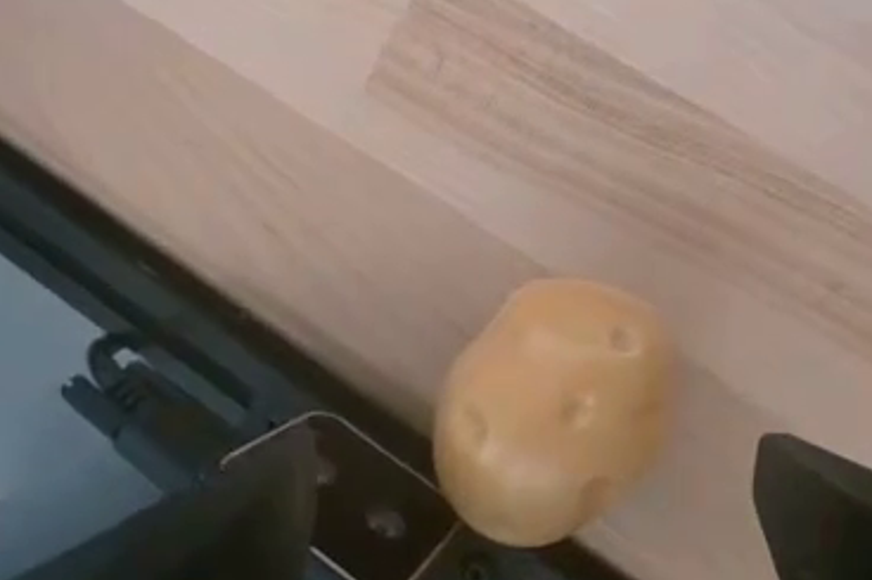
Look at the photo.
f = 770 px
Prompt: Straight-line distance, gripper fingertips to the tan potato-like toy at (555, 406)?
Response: 37 mm

